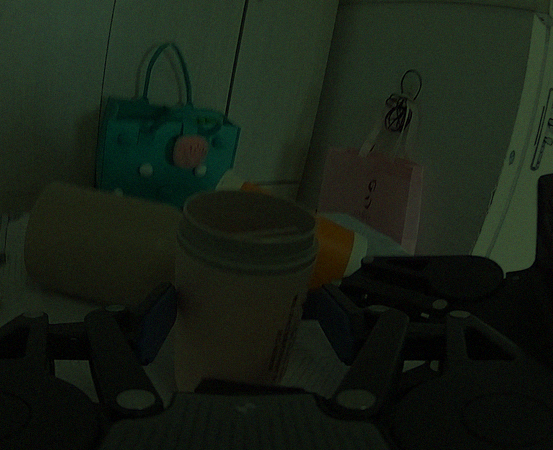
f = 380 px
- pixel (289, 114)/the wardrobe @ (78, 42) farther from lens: Pixel (289, 114).
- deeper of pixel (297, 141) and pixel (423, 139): Pixel (297, 141).
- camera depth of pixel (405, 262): 206mm.
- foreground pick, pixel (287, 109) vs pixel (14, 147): Pixel (14, 147).
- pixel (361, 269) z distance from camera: 217mm.
